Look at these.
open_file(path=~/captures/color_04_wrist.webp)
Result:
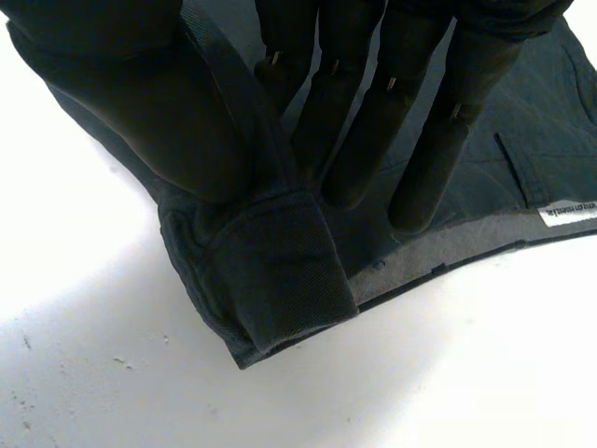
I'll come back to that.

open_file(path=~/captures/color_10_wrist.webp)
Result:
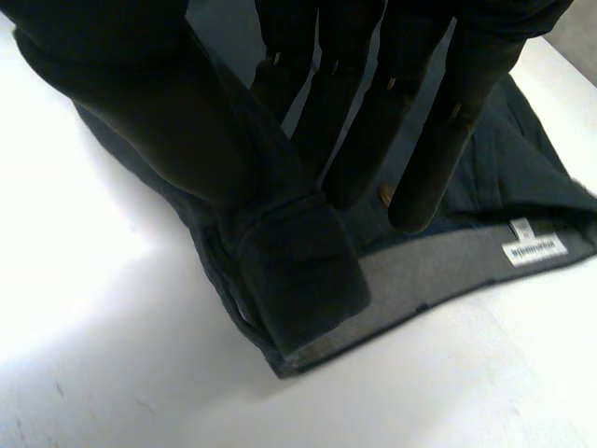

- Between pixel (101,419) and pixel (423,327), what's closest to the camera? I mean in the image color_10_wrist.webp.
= pixel (101,419)
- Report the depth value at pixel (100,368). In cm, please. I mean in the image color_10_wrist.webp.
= 14.7
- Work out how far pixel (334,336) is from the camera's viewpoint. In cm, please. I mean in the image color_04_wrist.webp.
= 17.1
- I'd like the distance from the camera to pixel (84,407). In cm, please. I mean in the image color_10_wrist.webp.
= 13.9
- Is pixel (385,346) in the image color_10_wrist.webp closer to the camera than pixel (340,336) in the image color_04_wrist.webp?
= nope
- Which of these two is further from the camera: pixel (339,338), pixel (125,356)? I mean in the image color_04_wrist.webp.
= pixel (339,338)
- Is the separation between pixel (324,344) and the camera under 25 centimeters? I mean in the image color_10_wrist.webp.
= yep
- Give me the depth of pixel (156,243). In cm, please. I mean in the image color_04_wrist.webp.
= 14.9
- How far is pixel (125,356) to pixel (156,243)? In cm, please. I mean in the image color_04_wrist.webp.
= 4.3
